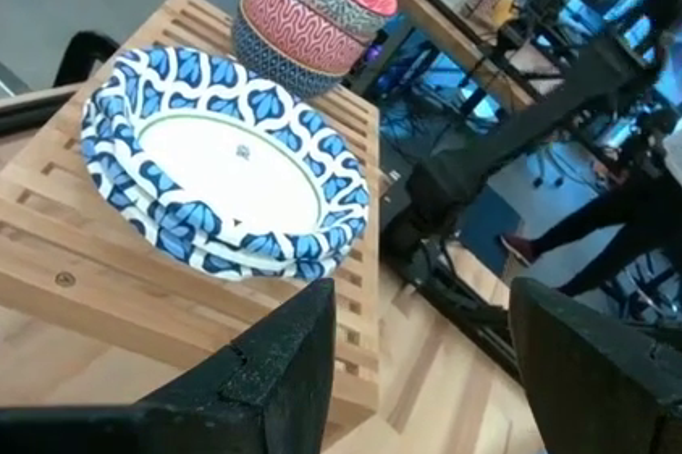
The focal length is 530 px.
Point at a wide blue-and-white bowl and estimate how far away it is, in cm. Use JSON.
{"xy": [172, 83], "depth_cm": 36.0}
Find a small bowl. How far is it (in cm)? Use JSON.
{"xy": [312, 42], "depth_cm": 45.3}
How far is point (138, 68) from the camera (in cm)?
32.6
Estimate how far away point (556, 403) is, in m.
0.084
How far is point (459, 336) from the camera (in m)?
0.740
